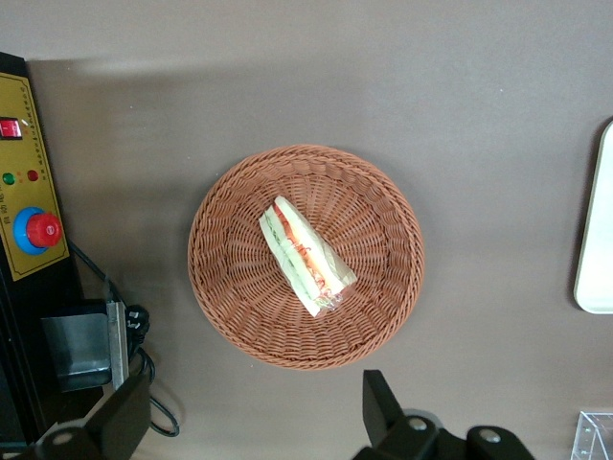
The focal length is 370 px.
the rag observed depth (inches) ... No rag in view.
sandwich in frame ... Yep.
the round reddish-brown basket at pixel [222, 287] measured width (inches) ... 11.4
